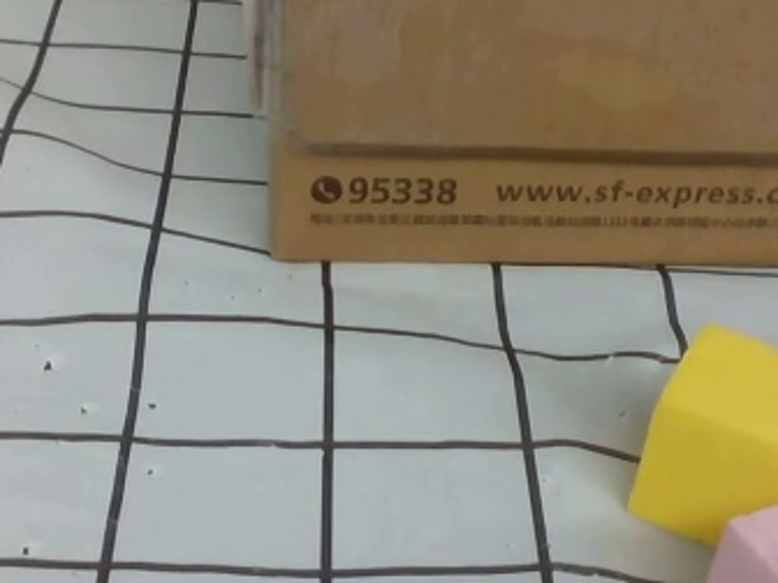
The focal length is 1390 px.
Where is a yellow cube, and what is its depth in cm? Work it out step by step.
Pixel: (744, 412)
Edges: (695, 538), (774, 347)
Size in the image = √((774 − 695)² + (538 − 347)²) = 207 px
True size ≈ 4.7 cm
Distance from the camera = focal length × true size ÷ size in the image = 1390 × 4.7 ÷ 207 = 31.6 cm
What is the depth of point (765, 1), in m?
0.344
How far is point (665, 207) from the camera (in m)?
0.386
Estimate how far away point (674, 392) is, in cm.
30.7
